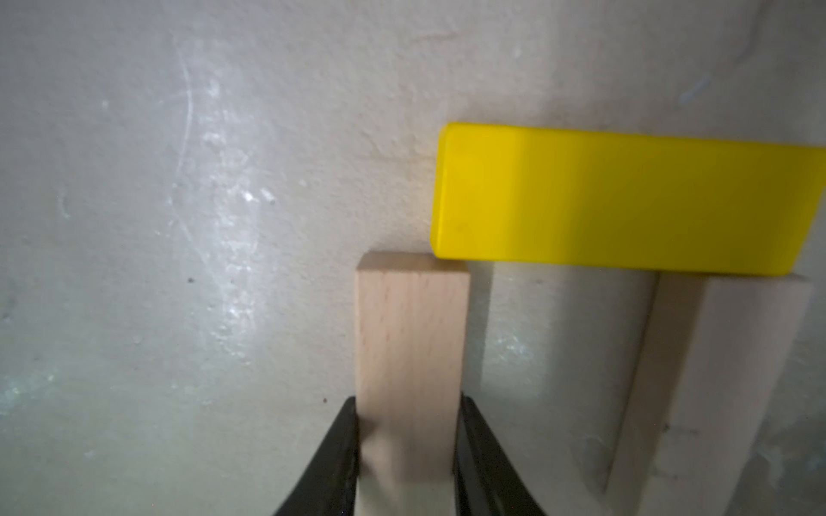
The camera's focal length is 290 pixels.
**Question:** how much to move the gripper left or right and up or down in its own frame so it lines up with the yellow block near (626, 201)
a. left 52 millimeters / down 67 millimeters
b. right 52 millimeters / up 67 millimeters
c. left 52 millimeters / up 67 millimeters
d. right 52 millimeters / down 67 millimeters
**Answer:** b. right 52 millimeters / up 67 millimeters

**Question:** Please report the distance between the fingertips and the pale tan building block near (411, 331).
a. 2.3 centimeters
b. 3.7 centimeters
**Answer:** b. 3.7 centimeters

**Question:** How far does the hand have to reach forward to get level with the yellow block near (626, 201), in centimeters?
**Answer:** 0.6 centimeters

